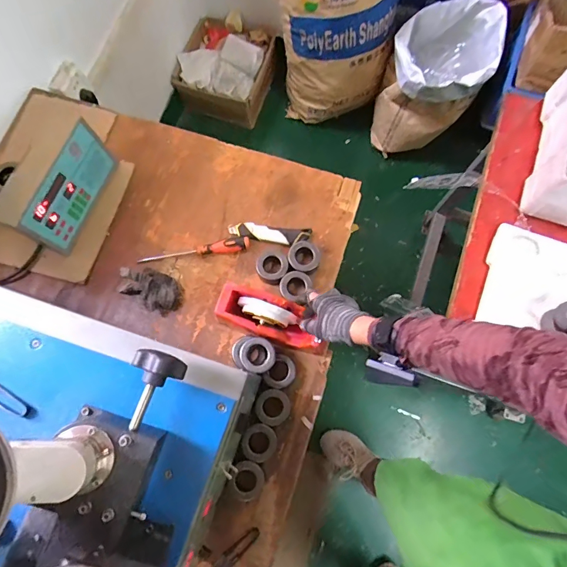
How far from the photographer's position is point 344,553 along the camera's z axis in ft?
3.889

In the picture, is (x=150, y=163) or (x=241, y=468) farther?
(x=150, y=163)

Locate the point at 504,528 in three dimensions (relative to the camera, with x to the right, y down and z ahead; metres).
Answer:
(0.252, 0.280, 0.443)

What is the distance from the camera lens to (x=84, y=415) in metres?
0.503

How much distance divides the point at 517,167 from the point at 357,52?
0.730 m

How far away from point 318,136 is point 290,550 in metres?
1.452

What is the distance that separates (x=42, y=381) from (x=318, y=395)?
435 millimetres

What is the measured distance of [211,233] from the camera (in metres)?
0.789

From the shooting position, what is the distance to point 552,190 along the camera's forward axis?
0.662 meters

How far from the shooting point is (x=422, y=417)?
1.297 metres

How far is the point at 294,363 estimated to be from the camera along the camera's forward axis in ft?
2.316

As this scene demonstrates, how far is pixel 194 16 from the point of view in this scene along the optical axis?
1.421 m

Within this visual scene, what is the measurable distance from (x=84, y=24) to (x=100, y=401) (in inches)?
37.57

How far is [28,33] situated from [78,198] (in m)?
0.419

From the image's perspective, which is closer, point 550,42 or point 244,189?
point 244,189

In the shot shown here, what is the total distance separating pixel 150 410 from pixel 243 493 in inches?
9.94

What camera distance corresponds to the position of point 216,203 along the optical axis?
2.622ft

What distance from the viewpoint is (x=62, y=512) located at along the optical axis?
422mm

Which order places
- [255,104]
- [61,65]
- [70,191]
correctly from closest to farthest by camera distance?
[70,191] → [61,65] → [255,104]

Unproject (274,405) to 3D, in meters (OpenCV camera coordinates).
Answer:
(-0.017, 0.214, 0.682)

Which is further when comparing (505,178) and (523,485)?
(523,485)

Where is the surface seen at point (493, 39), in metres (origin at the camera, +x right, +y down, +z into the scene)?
(0.644, -0.747, 1.183)

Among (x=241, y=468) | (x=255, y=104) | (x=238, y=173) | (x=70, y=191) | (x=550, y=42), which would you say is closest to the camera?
(x=241, y=468)
